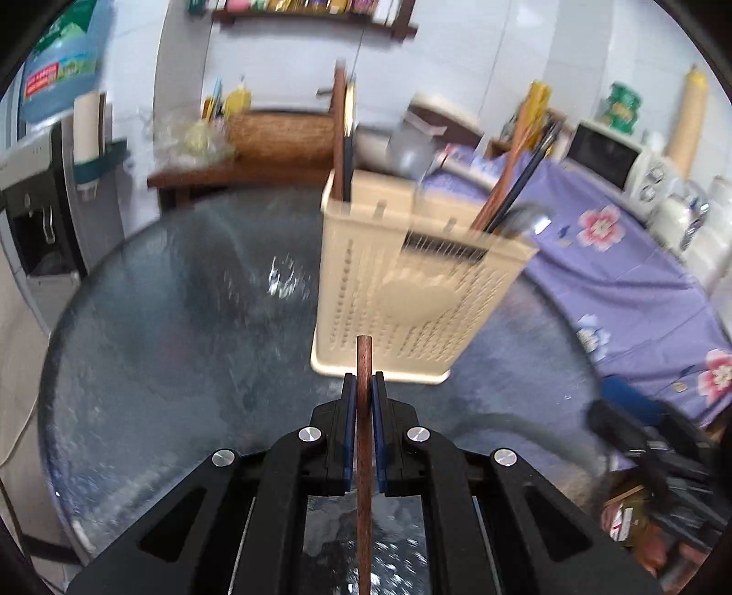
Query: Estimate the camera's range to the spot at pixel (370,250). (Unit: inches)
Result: Maybe 6 in.
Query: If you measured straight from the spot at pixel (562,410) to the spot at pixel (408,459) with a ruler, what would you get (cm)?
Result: About 31 cm.
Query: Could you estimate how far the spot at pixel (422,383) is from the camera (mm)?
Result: The camera is 263 mm from the spot at pixel (422,383).
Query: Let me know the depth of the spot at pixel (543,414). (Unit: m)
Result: I'd say 0.26 m.
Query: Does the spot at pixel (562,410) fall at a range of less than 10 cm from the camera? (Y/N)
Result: N
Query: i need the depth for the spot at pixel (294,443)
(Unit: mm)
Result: 74 mm from the camera.
